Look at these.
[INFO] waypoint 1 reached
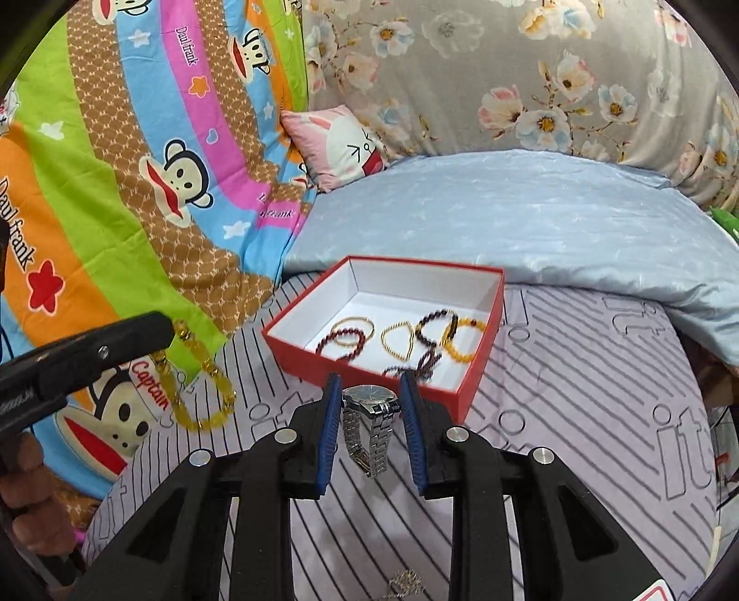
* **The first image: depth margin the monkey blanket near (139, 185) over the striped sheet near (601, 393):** 13.2 centimetres
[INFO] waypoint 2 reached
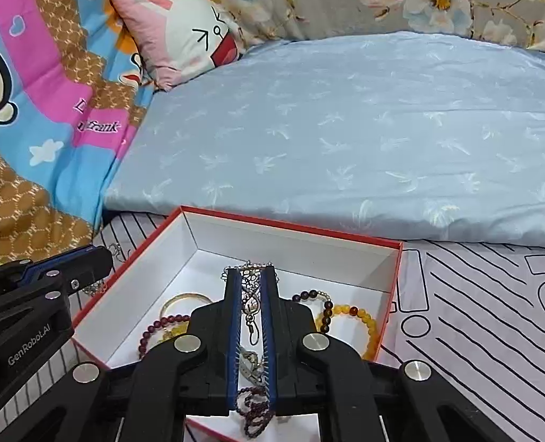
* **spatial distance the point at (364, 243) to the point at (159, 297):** 21.5 centimetres
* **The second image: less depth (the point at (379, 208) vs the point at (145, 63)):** The point at (379, 208)
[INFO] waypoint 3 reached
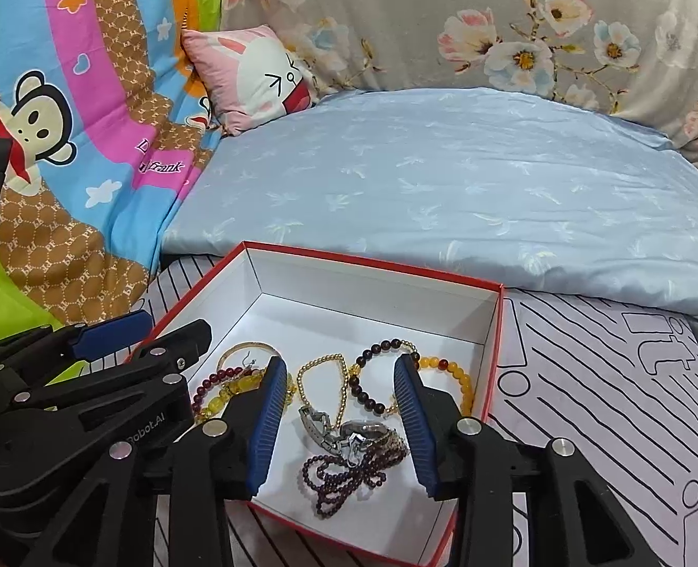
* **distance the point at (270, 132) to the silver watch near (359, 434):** 70.1 centimetres
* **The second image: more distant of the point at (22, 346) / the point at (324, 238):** The point at (324, 238)
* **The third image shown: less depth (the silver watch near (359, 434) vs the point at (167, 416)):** The point at (167, 416)
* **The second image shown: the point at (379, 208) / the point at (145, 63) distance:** 76.5 centimetres
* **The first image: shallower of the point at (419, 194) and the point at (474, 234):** The point at (474, 234)
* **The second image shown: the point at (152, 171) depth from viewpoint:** 46.5 centimetres
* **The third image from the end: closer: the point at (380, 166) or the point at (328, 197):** The point at (328, 197)
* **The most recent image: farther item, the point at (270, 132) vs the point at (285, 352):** The point at (270, 132)
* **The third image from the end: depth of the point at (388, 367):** 31.3 centimetres
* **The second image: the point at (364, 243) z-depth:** 26.6 centimetres
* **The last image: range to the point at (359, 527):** 15.5 centimetres
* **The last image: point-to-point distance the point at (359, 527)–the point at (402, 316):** 16.6 centimetres
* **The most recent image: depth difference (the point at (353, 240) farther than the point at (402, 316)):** 5.3 centimetres
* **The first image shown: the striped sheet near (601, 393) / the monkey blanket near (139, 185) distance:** 71.5 centimetres
